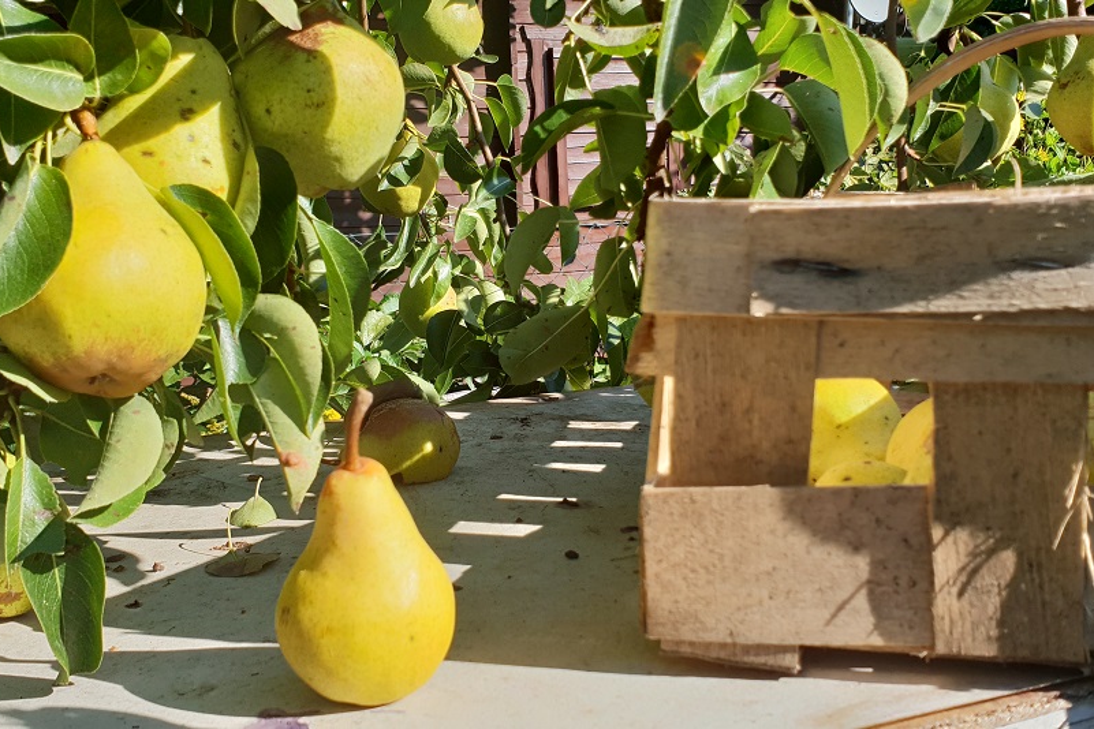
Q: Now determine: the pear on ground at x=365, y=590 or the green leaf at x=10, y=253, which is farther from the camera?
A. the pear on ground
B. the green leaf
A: A
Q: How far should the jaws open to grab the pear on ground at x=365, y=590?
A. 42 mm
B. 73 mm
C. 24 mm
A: B
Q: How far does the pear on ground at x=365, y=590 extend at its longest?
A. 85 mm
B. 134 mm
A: B
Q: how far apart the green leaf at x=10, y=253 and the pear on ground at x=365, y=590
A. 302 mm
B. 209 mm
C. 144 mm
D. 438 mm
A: B
